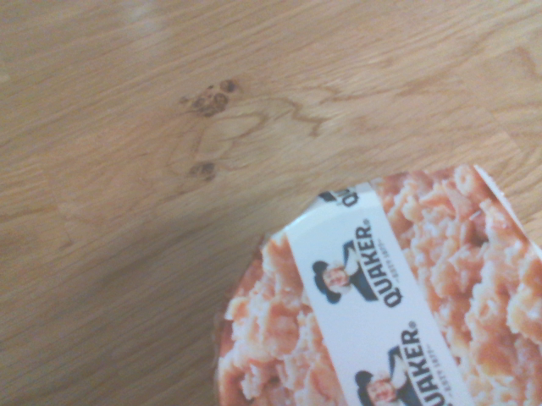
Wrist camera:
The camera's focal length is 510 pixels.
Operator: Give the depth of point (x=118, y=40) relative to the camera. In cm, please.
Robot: about 32.6 cm
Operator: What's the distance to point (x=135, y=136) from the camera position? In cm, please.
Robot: about 29.1 cm
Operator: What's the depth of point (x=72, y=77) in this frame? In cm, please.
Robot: about 31.2 cm
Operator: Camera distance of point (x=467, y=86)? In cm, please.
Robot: about 30.5 cm
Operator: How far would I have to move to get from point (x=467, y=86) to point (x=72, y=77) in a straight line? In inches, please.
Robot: about 9.3 in
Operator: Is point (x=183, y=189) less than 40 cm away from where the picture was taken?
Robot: yes
